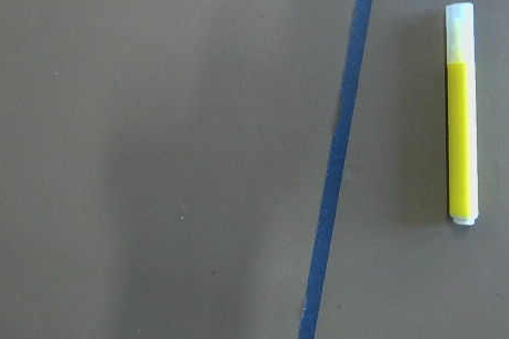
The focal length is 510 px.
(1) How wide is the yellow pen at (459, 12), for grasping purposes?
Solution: 0.017m
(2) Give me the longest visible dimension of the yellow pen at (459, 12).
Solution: 0.133m
